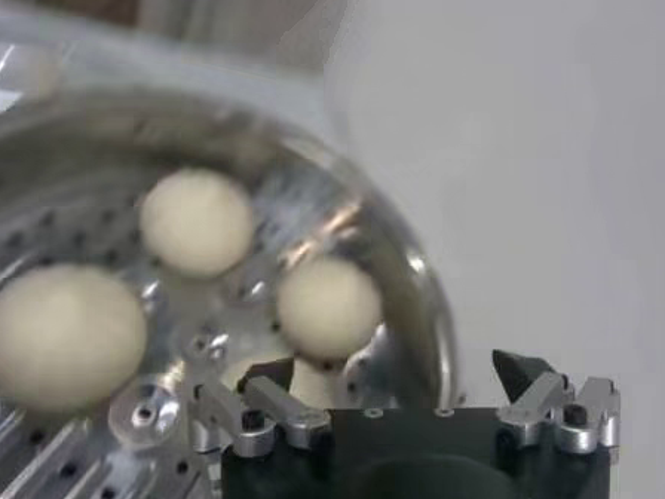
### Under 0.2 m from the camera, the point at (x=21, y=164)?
no

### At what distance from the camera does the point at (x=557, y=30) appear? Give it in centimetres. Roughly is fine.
46 cm

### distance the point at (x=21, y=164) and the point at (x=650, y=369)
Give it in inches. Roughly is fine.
19 in

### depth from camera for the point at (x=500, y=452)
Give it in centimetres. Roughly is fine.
14 cm

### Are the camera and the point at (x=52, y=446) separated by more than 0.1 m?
yes

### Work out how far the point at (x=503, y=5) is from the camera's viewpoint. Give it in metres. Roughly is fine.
0.52 m

